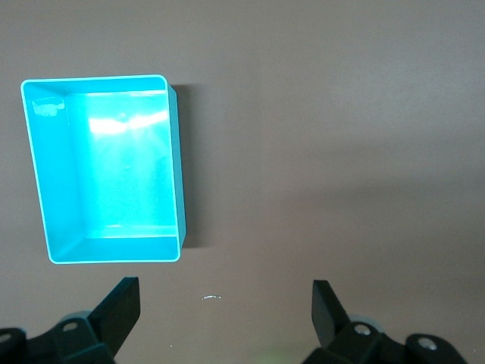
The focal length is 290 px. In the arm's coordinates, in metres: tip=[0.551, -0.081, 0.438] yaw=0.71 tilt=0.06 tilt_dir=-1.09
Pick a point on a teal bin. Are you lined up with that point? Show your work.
Teal bin: pixel (176, 167)
Going straight down, the gripper lands at: (242, 184)
Gap right in the image ~ -0.122 m
Gap up in the image ~ 0.040 m
Image right, in the arm's axes = (cos(yaw), sin(yaw)) = (cos(0.71), sin(0.71)) = (0.758, 0.652)
Image up, in the arm's axes = (-sin(yaw), cos(yaw)) = (-0.652, 0.758)
Move = gap right * image right + gap up * image up = -0.122 * (0.758, 0.652) + 0.040 * (-0.652, 0.758) = (-0.119, -0.049) m
New position = tip + move = (0.551, -0.081) + (-0.119, -0.049) = (0.432, -0.130) m
Distance to move = sqrt((-0.119)**2 + (-0.049)**2) = 0.129 m
Lined up (within 0.02 m)? 0.129 >= 0.02, so no
